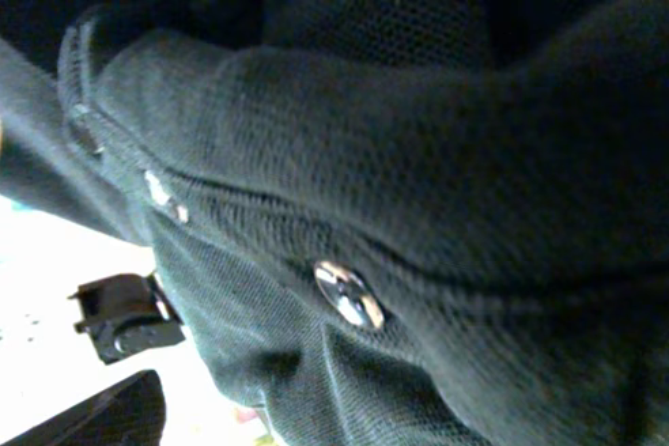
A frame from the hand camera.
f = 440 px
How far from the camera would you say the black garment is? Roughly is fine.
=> Around 5 cm.
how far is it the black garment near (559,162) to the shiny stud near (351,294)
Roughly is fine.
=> Around 4 cm.
